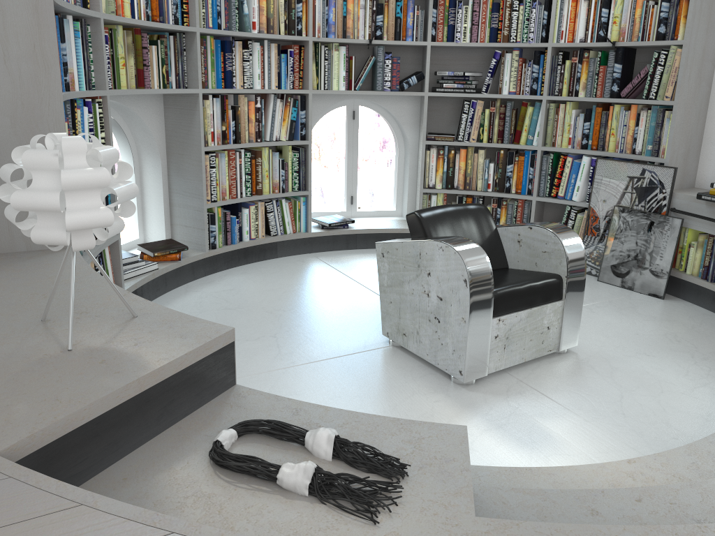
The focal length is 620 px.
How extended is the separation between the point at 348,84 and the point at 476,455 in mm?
3288

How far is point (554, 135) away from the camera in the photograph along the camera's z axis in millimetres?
4754

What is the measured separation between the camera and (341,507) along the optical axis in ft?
4.14

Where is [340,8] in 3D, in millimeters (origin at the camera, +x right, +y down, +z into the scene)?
(-128, -1798, 4622)

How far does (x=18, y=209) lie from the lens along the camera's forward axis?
1.46 metres

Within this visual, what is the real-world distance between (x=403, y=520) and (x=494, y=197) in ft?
13.6

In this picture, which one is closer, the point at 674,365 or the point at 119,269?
the point at 674,365

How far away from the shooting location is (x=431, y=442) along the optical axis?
1506 millimetres

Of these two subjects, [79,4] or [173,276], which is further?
[173,276]

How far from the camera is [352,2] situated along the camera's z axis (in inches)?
183

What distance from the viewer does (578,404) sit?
9.02 ft

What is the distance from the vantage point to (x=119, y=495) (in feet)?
4.24

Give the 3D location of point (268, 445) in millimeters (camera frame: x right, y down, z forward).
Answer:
(-212, 468, 1477)

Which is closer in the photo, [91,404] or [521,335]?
[91,404]

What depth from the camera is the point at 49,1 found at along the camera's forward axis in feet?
7.32

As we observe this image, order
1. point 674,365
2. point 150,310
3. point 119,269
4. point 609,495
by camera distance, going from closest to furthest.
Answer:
1. point 609,495
2. point 150,310
3. point 674,365
4. point 119,269

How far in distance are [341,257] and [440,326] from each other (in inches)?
81.2

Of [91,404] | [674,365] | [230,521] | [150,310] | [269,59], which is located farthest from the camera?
[269,59]

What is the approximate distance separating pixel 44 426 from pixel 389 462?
73 centimetres

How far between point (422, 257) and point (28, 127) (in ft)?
5.74

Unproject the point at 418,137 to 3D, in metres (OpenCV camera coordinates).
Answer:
(0.52, -0.97, 5.32)

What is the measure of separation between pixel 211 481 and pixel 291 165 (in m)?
3.64

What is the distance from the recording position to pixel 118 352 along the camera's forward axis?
155 centimetres
